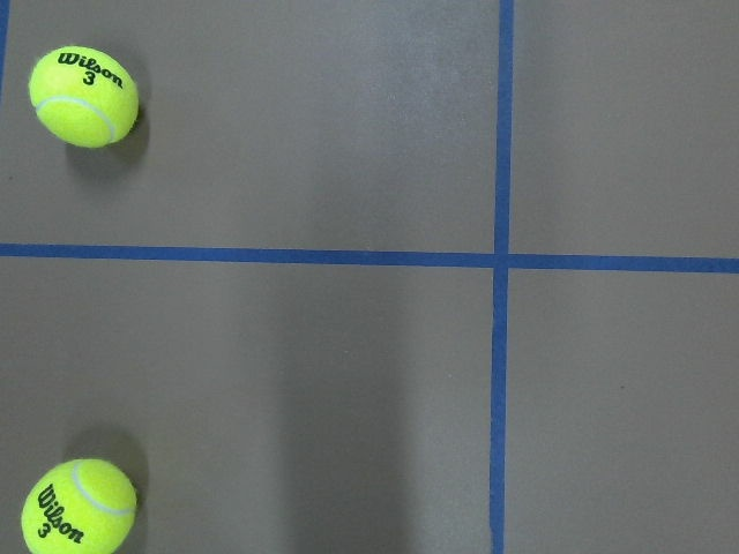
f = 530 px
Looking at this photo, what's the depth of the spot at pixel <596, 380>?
14.1 inches
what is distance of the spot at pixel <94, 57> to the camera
14.4 inches
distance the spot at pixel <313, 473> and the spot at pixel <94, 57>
12.9 inches
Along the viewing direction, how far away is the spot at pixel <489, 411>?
14.4 inches
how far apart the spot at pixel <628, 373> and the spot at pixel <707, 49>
9.0 inches
